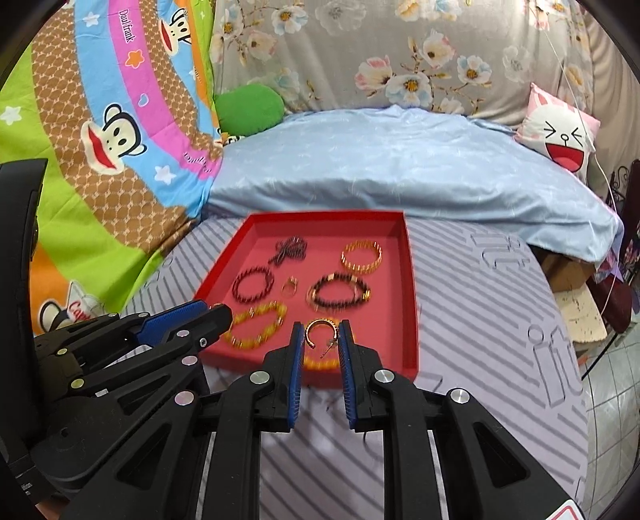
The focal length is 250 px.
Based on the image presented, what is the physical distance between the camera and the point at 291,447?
0.178 meters

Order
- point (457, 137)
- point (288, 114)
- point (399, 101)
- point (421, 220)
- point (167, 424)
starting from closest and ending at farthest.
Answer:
point (167, 424) < point (421, 220) < point (457, 137) < point (399, 101) < point (288, 114)

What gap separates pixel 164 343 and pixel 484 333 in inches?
11.40

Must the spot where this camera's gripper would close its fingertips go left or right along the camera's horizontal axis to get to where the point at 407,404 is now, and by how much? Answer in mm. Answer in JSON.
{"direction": "right", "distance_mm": 24}

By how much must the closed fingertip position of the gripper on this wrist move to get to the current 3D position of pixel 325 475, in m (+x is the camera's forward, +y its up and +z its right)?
(0.026, -0.137, 0.002)

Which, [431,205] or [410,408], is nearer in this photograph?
[410,408]

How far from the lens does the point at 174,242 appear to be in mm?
469

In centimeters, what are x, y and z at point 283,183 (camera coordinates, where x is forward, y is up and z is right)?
(50.3, 18.2, -8.1)

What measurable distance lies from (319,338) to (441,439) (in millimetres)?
204

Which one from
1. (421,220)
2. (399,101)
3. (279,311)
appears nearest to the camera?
(279,311)

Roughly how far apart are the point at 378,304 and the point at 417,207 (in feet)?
0.903

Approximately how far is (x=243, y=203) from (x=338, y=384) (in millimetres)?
467

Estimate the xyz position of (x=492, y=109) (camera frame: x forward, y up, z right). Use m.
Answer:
(0.778, 0.757, 0.809)

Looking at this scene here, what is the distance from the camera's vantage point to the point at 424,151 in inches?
22.34

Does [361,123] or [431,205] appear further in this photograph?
[361,123]

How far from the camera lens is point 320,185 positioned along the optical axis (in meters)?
0.487

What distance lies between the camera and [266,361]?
0.301 ft

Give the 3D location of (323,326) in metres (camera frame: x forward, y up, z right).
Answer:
(0.268, -0.063, 0.002)

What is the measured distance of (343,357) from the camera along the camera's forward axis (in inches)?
3.65

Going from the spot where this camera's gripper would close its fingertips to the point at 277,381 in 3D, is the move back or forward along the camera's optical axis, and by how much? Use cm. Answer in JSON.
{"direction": "back", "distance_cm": 5.0}

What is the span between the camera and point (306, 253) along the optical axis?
1.203ft

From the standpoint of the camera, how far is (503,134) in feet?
2.449

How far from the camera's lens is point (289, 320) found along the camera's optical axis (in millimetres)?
282

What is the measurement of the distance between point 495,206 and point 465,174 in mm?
102

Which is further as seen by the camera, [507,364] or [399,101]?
[399,101]

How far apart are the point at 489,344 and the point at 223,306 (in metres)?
0.259

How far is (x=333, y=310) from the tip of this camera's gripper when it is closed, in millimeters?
155
